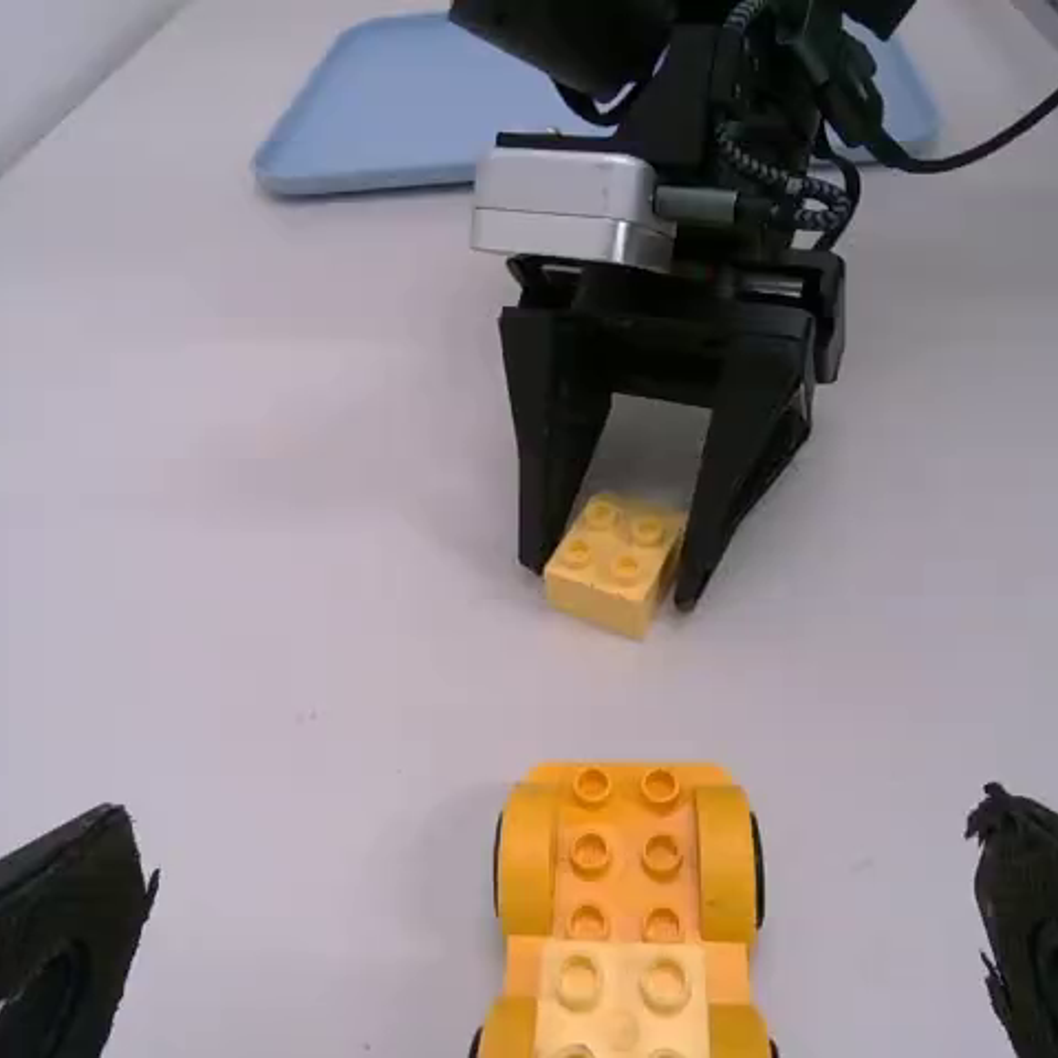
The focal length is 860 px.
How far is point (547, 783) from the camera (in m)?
0.202
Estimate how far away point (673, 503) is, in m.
0.298
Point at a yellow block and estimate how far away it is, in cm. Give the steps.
Position in the image: (613, 1001)
Edge pixels: (538, 999), (706, 999)
Apparent size = 706 - 538 = 168 px
Physical size ≈ 3.2 cm
Depth = focal length * physical size / apparent size = 860 * 3.2 / 168 = 16.4 cm
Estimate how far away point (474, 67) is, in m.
0.591
